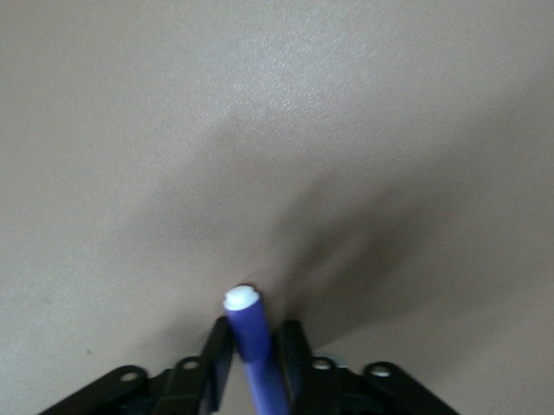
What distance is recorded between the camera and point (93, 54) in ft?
0.44

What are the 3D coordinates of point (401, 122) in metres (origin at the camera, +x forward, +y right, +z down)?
(0.133, 0.049, -0.036)

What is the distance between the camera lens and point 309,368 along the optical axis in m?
0.11

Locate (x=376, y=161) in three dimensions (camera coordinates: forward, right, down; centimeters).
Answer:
(13.7, 3.9, -2.0)

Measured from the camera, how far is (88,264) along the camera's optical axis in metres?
0.15

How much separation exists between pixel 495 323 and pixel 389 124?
10.0cm

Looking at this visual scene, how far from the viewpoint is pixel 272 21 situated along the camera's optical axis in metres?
0.13

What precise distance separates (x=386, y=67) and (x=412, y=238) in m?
0.07

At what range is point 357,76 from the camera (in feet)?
0.43

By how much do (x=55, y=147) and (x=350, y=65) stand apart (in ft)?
0.42

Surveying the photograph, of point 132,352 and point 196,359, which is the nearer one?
point 196,359

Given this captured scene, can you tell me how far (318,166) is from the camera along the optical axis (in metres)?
0.14

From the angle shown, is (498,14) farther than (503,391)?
No

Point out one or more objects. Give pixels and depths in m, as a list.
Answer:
- dark purple pen (253, 346): 0.144 m

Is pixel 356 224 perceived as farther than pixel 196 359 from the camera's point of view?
Yes

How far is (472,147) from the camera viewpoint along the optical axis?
0.440 ft

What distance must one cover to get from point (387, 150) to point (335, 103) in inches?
1.11

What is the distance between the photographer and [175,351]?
0.16 metres
